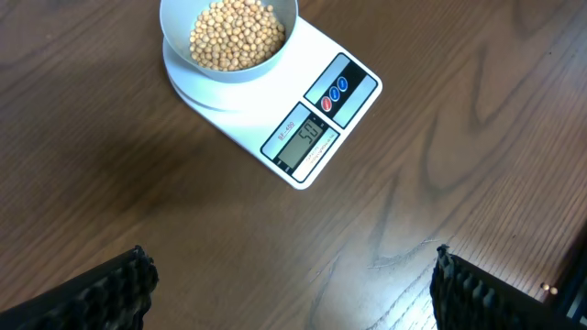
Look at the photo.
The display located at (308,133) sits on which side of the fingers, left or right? right
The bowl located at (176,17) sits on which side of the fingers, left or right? left
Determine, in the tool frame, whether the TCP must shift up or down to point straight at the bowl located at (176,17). up
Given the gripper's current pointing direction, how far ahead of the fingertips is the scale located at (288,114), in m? roughly 0.228 m
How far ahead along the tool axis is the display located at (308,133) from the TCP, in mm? roughly 220 mm
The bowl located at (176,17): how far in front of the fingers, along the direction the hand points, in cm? roughly 23.0 cm
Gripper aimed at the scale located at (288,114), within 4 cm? yes
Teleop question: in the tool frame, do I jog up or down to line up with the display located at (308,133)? down
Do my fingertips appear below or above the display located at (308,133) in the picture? below
